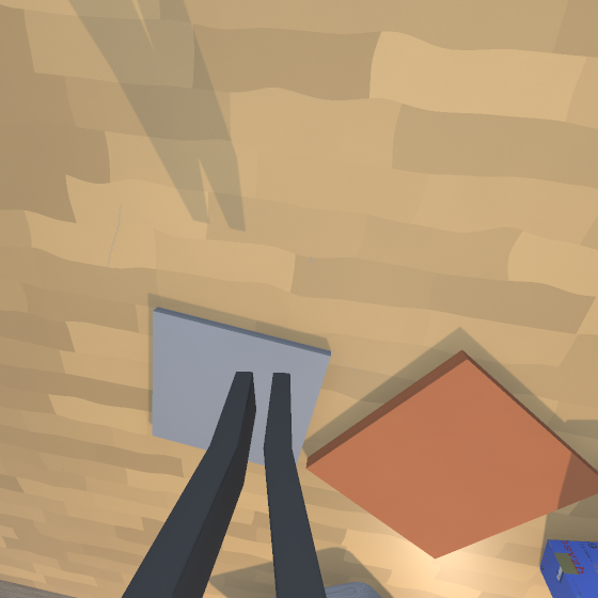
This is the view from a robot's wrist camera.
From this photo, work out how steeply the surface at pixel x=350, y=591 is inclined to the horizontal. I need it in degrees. 90°.
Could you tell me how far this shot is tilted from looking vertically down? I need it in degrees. 27°.
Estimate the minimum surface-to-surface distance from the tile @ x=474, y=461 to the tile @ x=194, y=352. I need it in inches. 0.2 in.
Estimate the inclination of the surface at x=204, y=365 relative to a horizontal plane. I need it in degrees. 0°.
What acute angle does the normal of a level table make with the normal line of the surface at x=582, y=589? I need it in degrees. 90°.
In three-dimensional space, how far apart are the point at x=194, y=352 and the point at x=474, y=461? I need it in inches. 5.7 in.
